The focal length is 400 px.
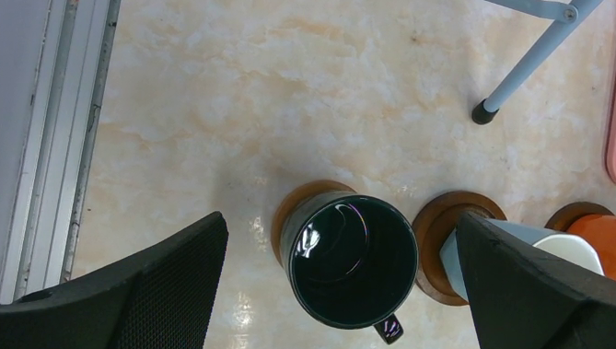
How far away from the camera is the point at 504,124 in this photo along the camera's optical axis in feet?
1.242

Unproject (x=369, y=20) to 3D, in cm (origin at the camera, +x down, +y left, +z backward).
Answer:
(-13.5, -5.5, -34.5)

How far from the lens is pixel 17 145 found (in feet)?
1.017

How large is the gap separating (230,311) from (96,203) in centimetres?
13.5

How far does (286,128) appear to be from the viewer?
0.336 meters

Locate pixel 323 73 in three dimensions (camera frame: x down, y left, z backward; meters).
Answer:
(-0.087, -0.014, -0.340)

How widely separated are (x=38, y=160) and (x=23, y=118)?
1.30 inches

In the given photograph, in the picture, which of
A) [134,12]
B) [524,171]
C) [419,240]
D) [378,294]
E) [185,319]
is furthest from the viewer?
[524,171]

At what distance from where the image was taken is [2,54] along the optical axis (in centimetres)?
30.4

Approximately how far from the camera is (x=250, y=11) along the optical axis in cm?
32.5

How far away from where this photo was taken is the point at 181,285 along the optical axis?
0.110 metres

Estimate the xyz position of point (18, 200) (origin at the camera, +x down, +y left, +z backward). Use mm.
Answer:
(19, 215, -313)

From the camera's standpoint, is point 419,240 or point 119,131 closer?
point 119,131

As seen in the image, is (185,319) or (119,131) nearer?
(185,319)

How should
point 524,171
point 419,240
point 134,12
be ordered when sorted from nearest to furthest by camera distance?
point 134,12
point 419,240
point 524,171

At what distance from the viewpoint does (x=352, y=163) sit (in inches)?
13.75

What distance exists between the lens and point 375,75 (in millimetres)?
349

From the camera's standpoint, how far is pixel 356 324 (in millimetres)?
259

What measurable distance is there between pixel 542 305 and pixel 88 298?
0.296ft

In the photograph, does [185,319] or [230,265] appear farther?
[230,265]

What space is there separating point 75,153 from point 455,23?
341 millimetres

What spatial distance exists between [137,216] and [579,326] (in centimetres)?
30.8

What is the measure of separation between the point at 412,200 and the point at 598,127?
0.764 feet
